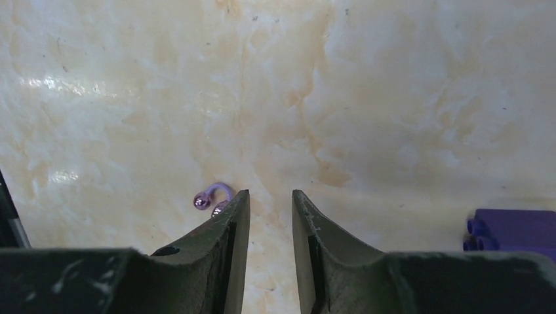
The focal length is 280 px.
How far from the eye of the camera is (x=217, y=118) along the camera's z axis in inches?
7.00

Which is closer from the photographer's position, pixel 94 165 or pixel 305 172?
pixel 305 172

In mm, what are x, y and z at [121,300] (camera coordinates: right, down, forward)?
(-18, 16, 31)

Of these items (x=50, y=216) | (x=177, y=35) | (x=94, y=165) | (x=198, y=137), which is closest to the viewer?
(x=177, y=35)

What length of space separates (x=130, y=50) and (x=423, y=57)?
0.543 ft

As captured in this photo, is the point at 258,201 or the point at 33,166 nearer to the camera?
the point at 258,201

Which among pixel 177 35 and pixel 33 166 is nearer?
pixel 177 35

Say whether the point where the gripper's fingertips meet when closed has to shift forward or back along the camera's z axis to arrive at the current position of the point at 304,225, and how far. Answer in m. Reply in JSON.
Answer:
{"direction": "back", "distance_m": 0.052}

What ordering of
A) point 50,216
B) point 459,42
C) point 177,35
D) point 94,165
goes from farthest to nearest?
1. point 50,216
2. point 94,165
3. point 177,35
4. point 459,42

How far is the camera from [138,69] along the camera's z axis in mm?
175

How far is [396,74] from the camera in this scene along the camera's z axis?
14.5 cm

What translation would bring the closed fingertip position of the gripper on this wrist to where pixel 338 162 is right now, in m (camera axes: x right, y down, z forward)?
(0.041, -0.018, 0.023)

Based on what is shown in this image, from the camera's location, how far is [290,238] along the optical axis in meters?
0.20

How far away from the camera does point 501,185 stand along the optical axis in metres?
0.16

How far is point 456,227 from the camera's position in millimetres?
174

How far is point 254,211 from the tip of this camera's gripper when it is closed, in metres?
0.06

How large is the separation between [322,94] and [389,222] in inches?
3.69

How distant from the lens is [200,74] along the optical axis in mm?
168

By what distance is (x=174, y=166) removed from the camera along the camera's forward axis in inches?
7.90

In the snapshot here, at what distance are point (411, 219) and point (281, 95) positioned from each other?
112mm

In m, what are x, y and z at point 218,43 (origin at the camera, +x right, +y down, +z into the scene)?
(-0.033, -0.065, 0.158)

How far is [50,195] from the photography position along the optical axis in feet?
0.80

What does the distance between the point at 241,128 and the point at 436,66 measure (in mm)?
111

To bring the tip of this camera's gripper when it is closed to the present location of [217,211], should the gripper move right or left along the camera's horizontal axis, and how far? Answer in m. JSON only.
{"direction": "left", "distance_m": 0.039}

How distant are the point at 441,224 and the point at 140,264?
18.6 centimetres

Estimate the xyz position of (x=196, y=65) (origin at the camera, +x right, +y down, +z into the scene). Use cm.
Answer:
(-4.8, -5.5, 16.6)

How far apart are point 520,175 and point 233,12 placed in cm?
17.8
